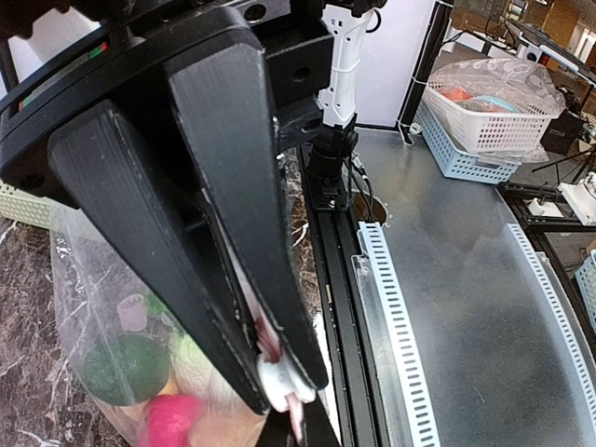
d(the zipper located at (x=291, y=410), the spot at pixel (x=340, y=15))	0.394 m
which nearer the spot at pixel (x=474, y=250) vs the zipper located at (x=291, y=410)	The zipper located at (x=291, y=410)
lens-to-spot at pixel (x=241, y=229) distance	0.060 m
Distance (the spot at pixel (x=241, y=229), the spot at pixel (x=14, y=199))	0.559 m
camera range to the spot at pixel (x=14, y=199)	0.391 m
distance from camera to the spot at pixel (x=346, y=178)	0.607 m
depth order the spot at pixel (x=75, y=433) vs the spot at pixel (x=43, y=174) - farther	The spot at pixel (x=75, y=433)
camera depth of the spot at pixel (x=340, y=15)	0.323 m
